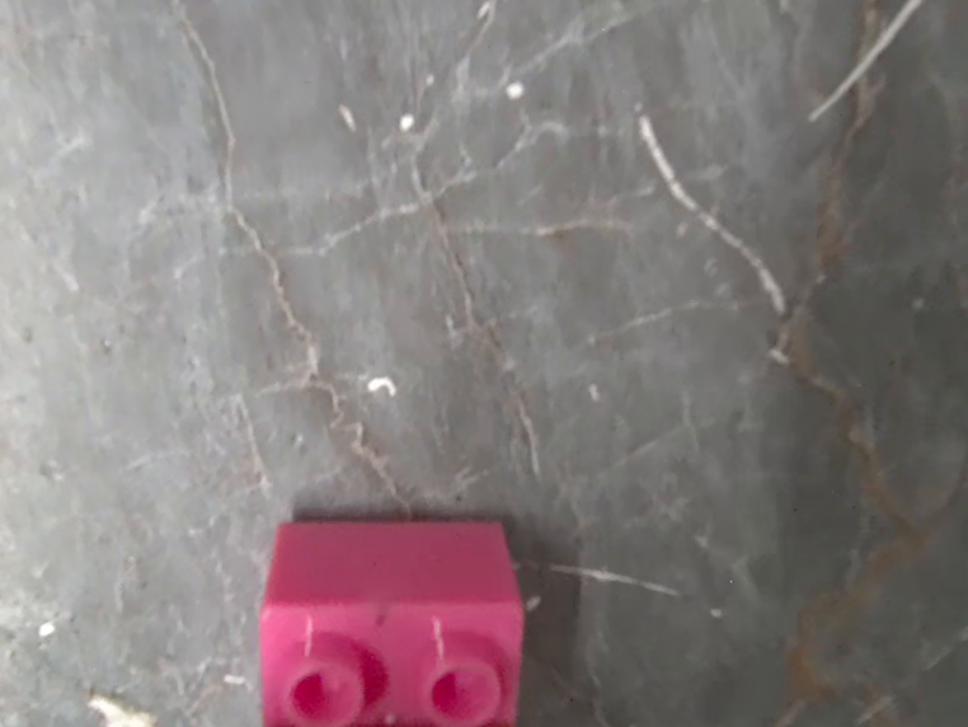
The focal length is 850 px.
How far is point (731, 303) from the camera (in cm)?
11.9
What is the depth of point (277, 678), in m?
0.10
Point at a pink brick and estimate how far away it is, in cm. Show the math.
Pixel: (394, 613)
Edges: (261, 627), (522, 627)
Size in pixels = 522 − 261 = 261 px
Actual size ≈ 3.0 cm
Distance from the camera = focal length × actual size ÷ size in pixels = 850 × 3.0 ÷ 261 = 9.8 cm
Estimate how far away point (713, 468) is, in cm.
12.5
